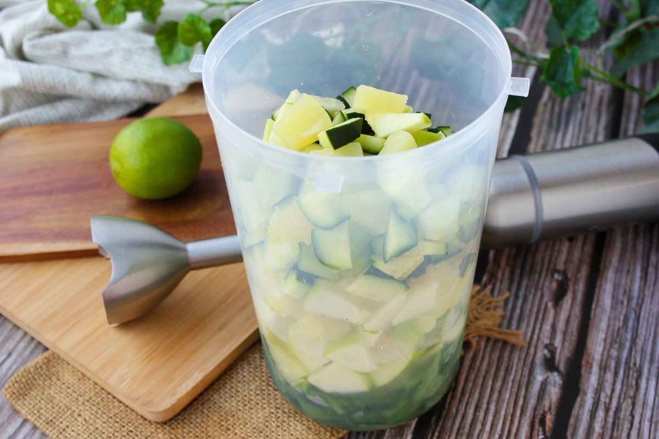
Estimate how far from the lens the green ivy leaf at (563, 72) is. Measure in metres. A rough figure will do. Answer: approximately 0.72 metres
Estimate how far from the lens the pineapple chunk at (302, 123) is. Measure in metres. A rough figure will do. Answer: approximately 0.51 metres
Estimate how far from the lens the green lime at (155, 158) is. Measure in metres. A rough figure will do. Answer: approximately 0.68 metres
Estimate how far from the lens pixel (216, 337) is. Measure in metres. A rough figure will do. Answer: approximately 0.63 metres
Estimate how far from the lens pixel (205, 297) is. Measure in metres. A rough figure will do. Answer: approximately 0.66 metres
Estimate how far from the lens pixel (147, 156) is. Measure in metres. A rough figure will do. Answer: approximately 0.68 metres
